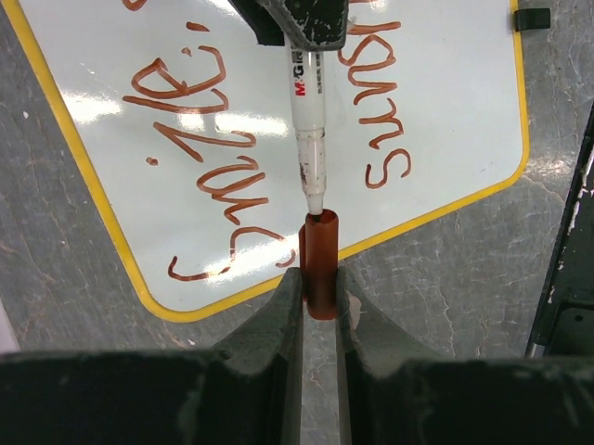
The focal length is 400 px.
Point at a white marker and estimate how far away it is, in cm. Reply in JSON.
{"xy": [306, 95], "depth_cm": 10.8}
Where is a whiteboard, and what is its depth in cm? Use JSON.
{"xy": [164, 83], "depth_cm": 19.4}
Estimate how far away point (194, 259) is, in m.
0.217
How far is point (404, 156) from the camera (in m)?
0.255
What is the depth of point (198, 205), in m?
0.212
